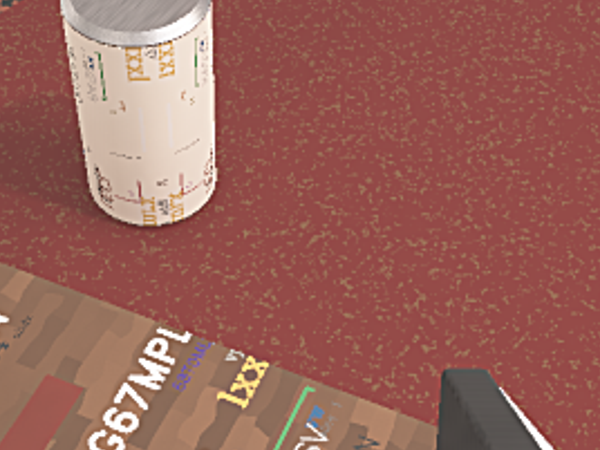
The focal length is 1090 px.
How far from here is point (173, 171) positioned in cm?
52.8

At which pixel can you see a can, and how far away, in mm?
(144, 83), 483 mm

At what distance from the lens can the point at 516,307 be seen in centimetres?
53.3

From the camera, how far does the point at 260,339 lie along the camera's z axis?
1.686 ft

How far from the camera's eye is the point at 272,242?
1.817 feet

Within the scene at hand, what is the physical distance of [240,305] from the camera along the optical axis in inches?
20.73

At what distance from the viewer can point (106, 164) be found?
52.6 centimetres

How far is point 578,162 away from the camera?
601mm
